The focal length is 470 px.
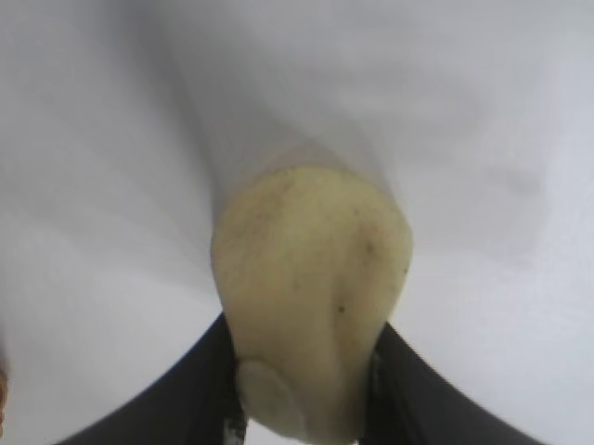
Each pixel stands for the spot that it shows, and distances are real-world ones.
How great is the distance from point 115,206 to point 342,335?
0.075 metres

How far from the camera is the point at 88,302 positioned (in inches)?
5.82

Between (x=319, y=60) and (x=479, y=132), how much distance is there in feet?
0.130

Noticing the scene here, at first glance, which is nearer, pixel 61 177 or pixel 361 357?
pixel 361 357

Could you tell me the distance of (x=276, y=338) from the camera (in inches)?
3.62

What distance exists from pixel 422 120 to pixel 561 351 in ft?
0.248

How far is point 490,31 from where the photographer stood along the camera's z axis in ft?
0.328

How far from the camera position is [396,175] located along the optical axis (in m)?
0.116

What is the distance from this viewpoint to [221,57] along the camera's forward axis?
110mm

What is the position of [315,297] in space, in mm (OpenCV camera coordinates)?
(3, 17, 95)

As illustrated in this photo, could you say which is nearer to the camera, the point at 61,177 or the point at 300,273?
the point at 300,273

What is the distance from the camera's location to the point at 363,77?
0.352 ft

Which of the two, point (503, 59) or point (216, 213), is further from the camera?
point (216, 213)

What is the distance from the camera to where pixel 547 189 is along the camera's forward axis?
11.2 centimetres

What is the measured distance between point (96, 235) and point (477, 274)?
0.105 meters

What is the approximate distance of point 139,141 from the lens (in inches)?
4.81

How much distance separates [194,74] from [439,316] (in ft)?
0.295

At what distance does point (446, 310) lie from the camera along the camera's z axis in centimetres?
13.0

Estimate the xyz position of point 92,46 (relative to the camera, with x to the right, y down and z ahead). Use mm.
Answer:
(-49, -39, 114)

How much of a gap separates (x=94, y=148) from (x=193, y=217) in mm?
31

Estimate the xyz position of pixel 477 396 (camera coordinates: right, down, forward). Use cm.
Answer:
(5.2, 5.4, 14.1)
